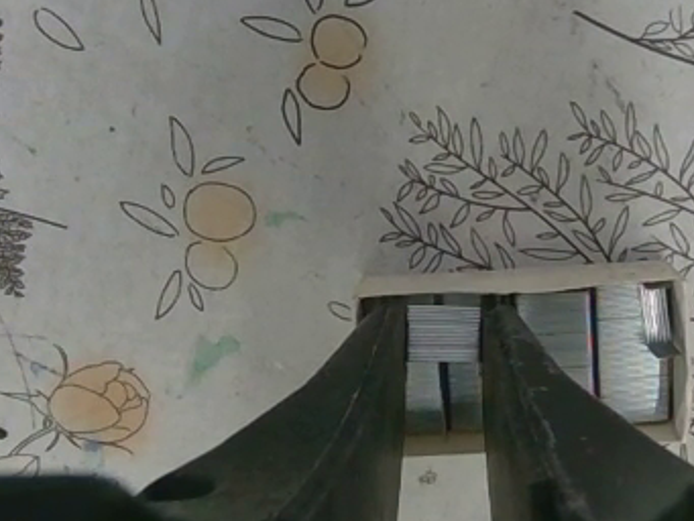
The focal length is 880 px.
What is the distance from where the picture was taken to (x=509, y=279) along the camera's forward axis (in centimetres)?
15.2

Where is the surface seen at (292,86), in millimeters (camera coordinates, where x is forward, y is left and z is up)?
(153, 9, 30)

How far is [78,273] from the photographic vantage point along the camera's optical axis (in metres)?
0.166

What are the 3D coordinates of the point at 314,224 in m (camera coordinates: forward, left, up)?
(0.158, 0.005, 0.006)

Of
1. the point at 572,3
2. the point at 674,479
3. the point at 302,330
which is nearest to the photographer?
the point at 674,479

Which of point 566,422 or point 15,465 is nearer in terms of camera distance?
point 566,422

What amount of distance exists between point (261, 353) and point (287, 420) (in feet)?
0.230

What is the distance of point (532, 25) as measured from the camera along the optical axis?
0.145 metres

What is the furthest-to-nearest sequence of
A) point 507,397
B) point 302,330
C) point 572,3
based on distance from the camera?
point 302,330 > point 572,3 > point 507,397

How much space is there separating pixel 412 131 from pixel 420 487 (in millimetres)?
68

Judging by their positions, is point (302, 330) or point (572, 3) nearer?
point (572, 3)

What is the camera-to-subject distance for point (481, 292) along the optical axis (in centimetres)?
15.3

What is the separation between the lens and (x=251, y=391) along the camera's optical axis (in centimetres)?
16.8

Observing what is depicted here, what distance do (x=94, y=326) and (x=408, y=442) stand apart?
0.061 m

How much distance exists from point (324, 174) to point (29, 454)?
79mm

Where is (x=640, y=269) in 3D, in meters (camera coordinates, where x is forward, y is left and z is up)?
(0.150, -0.051, -0.002)

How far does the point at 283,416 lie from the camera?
0.098m

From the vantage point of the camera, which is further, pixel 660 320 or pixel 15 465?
pixel 15 465

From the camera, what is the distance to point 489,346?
13.9cm

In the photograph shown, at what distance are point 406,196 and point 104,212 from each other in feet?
0.177

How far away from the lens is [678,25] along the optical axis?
142mm

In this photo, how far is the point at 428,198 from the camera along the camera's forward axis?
0.507 ft

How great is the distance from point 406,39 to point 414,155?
0.065 ft
